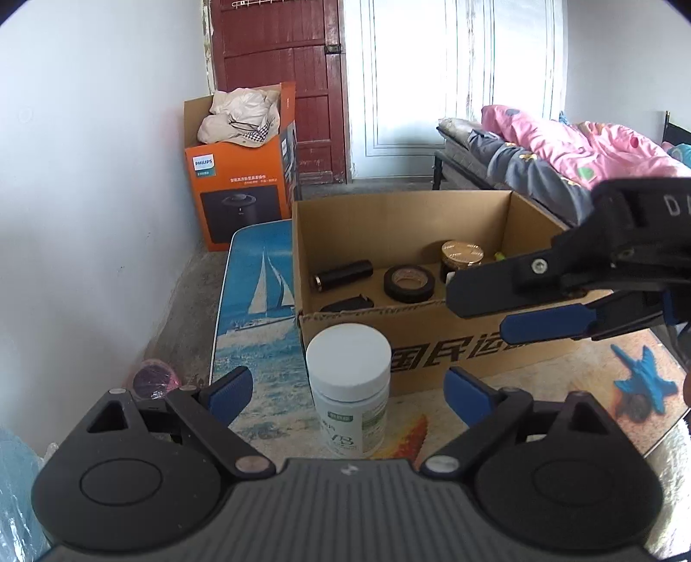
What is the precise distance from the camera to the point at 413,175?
2.14 meters

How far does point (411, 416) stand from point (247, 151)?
1.24m

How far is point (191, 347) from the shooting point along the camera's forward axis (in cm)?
98.9

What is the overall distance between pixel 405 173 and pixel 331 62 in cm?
92.7

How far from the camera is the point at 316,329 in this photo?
8.61 inches

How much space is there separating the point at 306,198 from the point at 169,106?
102.8cm

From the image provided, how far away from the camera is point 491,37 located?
4.990 feet

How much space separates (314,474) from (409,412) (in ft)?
0.78

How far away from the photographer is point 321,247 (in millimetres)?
419

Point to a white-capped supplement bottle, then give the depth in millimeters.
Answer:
(348, 389), 177 millimeters

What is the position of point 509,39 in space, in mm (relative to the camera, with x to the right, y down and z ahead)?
(1144, -1802, 1518)

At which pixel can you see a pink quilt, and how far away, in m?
(583, 151), 0.722 m

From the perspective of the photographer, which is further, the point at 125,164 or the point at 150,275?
the point at 150,275

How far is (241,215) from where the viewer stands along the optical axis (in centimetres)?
137.4

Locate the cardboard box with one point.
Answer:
(432, 346)

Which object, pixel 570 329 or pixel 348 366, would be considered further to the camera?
pixel 348 366

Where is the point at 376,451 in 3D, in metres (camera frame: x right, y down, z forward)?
(0.024, 0.129, 0.245)

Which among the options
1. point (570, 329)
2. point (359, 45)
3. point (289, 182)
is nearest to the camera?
point (570, 329)

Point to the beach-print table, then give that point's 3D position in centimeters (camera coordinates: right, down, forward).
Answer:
(259, 303), at (-11.4, 1.0, 40.7)

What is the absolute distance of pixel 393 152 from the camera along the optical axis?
6.675ft

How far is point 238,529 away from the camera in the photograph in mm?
41
